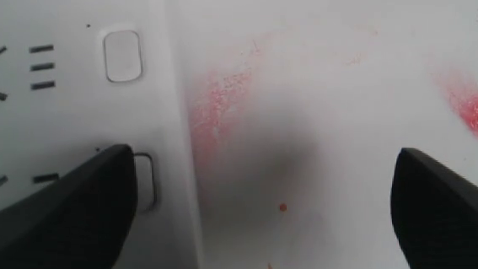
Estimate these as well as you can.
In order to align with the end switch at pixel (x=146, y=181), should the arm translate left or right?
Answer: left
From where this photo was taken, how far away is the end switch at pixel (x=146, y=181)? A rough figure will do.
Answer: approx. 5 inches
